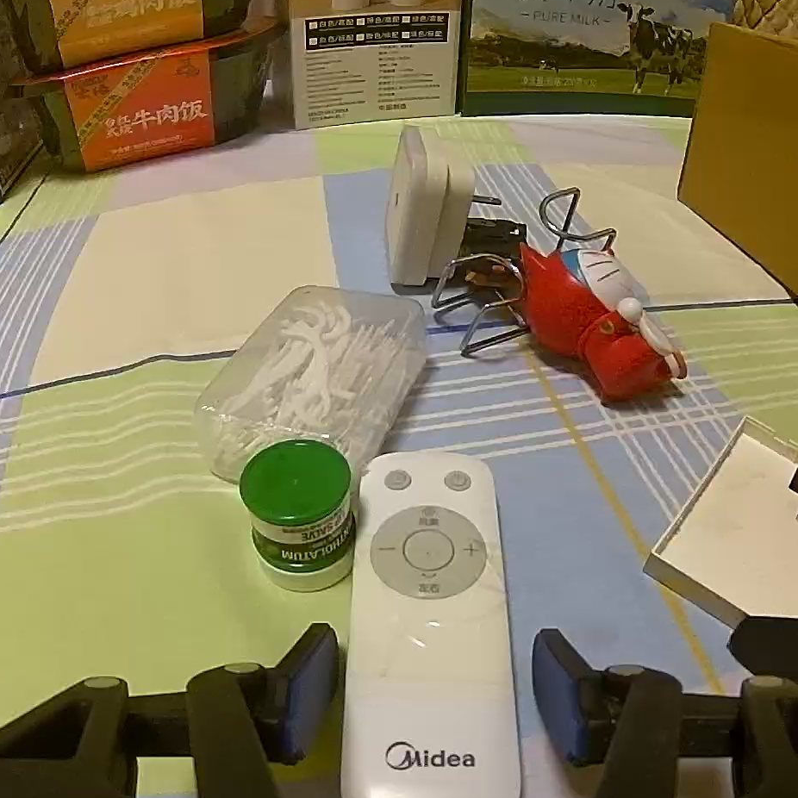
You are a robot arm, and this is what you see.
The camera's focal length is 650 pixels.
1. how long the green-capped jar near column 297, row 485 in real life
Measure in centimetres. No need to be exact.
Around 4 centimetres, longest side.
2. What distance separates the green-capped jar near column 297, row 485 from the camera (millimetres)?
170 millimetres or so.
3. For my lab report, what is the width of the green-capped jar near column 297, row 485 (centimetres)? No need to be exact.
roughly 3 centimetres
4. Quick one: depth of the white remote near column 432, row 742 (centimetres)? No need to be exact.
Its depth is about 14 centimetres.
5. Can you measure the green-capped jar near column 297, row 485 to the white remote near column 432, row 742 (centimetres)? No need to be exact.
About 8 centimetres, straight-line.
